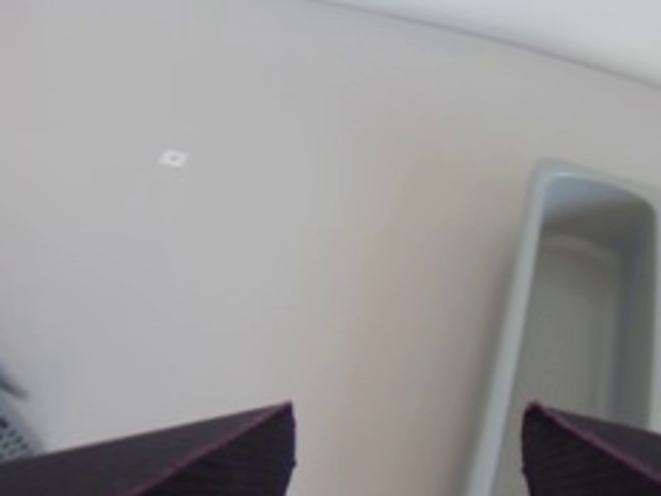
how far apart pixel (x=140, y=327) and pixel (x=245, y=179)
[A] 28.7 centimeters [B] 3.2 centimeters [C] 13.8 centimeters [D] 6.6 centimeters
=> C
If you measured from the camera, would pixel (x=1, y=457) or pixel (x=489, y=350) be closer?
[A] pixel (x=489, y=350) [B] pixel (x=1, y=457)
=> B
Need depth of pixel (x=123, y=177) from the camera.
[A] 46.2 centimeters [B] 22.4 centimeters
=> A
depth of pixel (x=245, y=179)
[A] 46.1 centimeters [B] 74.7 centimeters [C] 196.0 centimeters [D] 121.0 centimeters
=> A
Pixel (x=495, y=103) or pixel (x=140, y=327), farther from camera?
[A] pixel (x=140, y=327) [B] pixel (x=495, y=103)
=> B
please estimate depth for pixel (x=418, y=296)
[A] 39.8 centimeters [B] 56.9 centimeters [C] 81.4 centimeters [D] 27.8 centimeters
=> A
